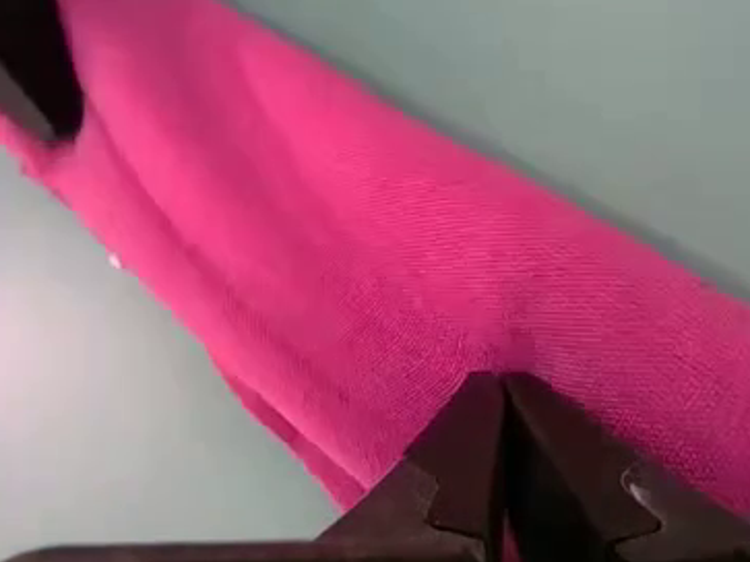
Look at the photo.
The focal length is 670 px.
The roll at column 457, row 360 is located 1.1cm from the end effector's fingertips.
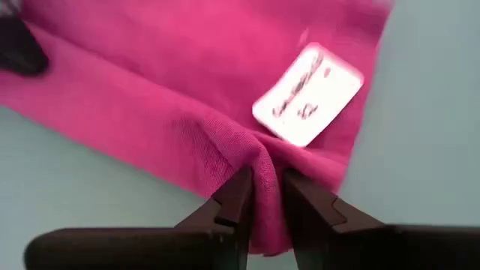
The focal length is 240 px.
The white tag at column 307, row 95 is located 6.6cm from the end effector's fingertips.
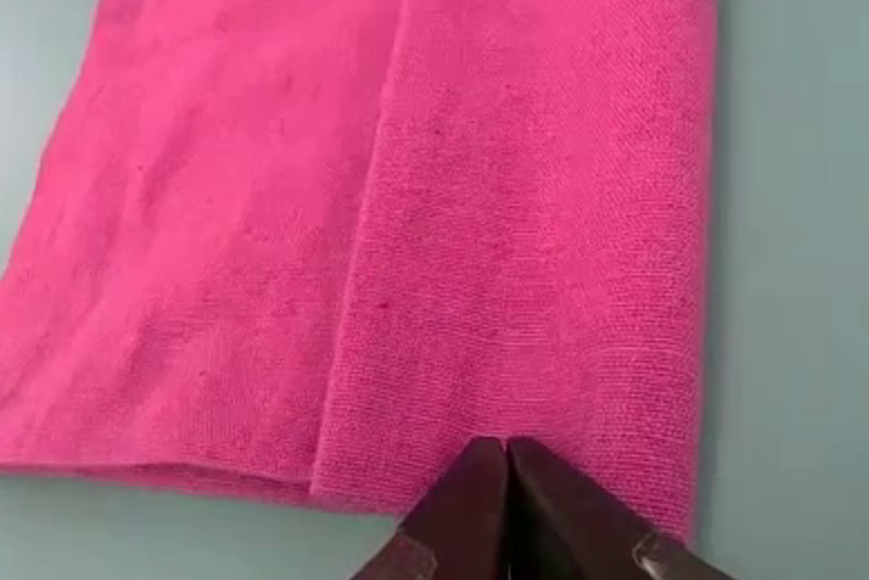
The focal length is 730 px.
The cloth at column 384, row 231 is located 5.1cm from the end effector's fingertips.
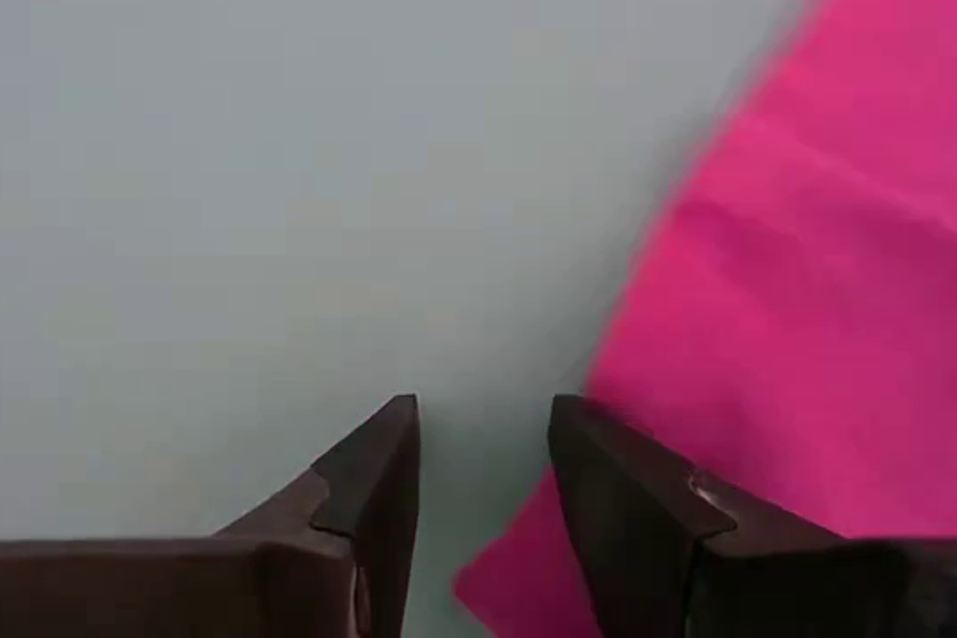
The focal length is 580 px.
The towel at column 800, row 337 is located 6.5cm from the end effector's fingertips.
